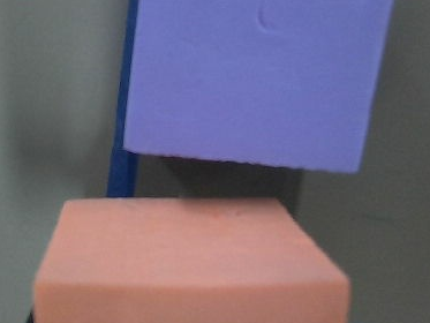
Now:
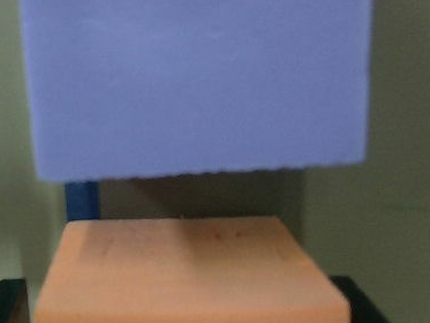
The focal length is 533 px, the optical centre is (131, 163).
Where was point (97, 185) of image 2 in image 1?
[135, 159]
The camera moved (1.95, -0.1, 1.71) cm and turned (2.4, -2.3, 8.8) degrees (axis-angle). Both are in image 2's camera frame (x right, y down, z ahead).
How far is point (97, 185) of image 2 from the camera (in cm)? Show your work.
Match in image 1: (135, 159)
Lens distortion: small
Without the rotation = (135, 159) rotated by (-2.4, 2.3, -8.8) degrees = (157, 179)
Disparity in x = 157 - 97 = 60 px
Pixels from centre = 157 - 131 = 26 px
Depth = (focal length × move right - pixels from centre × move ahead) / disparity = (533 × 1.95 - 26 × 1.71) / 60 = (1039.35 - 44.46) / 60 = 994.89 / 60 = 16.6 cm
